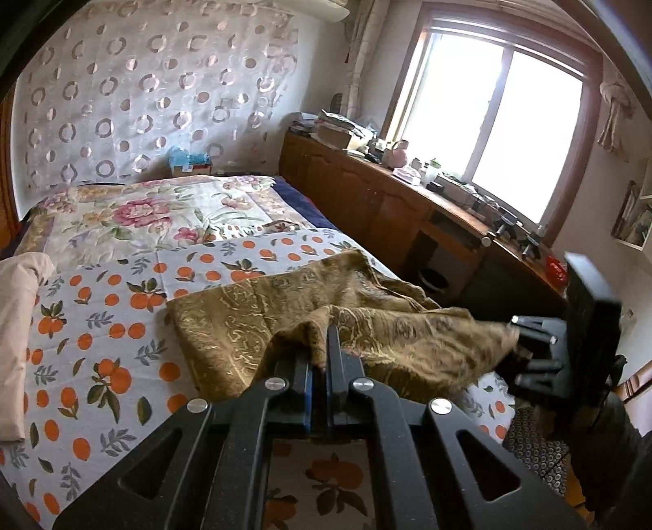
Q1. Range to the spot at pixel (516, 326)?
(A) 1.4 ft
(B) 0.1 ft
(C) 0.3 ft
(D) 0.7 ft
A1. (D) 0.7 ft

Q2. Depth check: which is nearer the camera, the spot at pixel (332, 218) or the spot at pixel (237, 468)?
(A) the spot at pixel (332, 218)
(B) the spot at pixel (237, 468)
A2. (B) the spot at pixel (237, 468)

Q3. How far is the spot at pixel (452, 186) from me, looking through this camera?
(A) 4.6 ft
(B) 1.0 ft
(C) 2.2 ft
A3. (A) 4.6 ft

